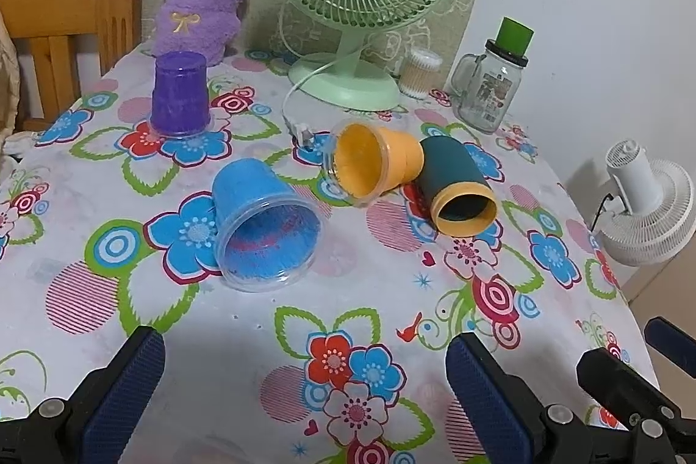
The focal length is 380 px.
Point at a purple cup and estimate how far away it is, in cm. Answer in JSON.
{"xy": [180, 94], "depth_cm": 34.2}
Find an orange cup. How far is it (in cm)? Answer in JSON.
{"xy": [375, 165], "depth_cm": 34.9}
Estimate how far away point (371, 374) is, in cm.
23.3
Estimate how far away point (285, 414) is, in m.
0.204
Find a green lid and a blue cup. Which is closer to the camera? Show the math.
Green lid: at (514, 38), depth ≈ 44.3 cm
Blue cup: at (260, 228), depth ≈ 29.8 cm
Depths: 29.8 < 44.3
Closer to the camera: blue cup
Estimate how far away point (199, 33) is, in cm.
48.1
